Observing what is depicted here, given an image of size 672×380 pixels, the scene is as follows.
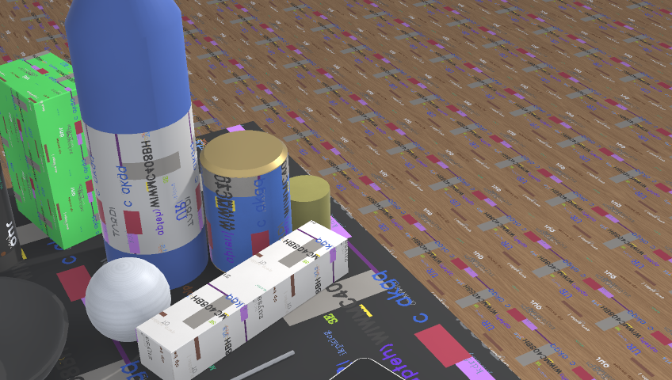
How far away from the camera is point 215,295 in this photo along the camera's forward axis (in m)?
0.778

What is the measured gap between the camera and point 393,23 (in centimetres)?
283.2

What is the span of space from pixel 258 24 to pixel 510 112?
33.47 inches

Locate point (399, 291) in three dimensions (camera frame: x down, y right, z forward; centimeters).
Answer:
(8.6, 5.3, 83.7)

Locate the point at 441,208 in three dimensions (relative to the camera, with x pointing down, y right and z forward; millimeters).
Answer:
(38, 217, 2025)

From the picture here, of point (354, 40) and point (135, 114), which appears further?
point (354, 40)

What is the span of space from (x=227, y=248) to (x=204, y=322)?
103mm

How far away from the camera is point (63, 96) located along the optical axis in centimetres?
83.2

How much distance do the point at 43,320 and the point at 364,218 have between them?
1.250m

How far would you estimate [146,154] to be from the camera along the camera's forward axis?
2.532 feet

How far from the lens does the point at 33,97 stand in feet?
2.710

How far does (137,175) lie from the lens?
0.780 m

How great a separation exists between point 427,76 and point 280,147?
175.4 centimetres

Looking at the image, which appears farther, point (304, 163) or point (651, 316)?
point (304, 163)

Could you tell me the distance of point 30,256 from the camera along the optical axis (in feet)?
2.921

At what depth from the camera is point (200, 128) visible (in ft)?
7.646

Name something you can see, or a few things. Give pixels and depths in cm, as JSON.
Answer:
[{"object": "box", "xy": [242, 302], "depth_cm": 77.0}]

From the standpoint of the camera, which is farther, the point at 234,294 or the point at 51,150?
the point at 51,150
